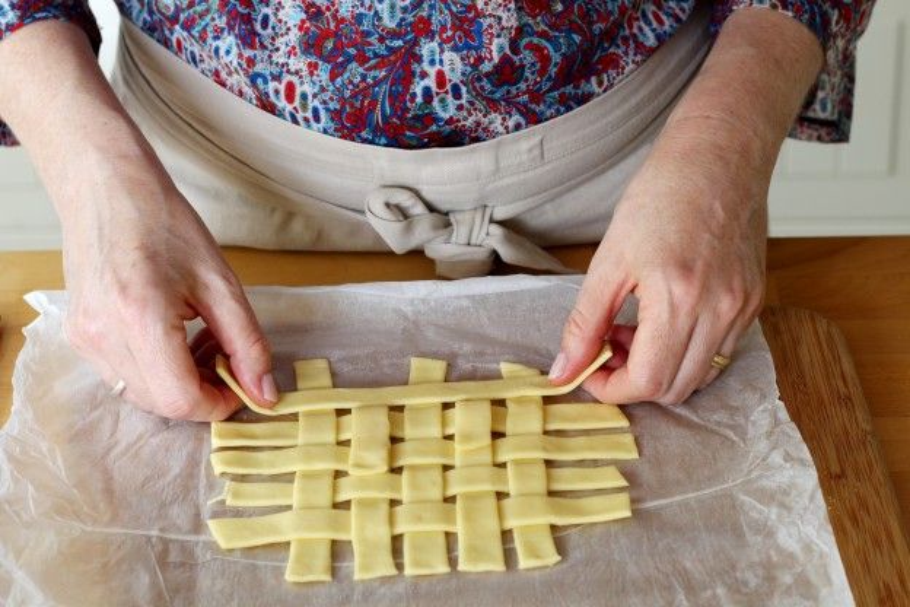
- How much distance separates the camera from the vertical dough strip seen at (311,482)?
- About 943 mm.
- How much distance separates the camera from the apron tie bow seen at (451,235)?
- About 1089 mm.
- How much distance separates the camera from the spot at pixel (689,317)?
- About 953 mm.
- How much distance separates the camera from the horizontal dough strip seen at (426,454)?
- About 954 mm.
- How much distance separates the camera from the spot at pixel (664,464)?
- About 964 mm.
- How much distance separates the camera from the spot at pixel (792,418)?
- About 1004 mm.
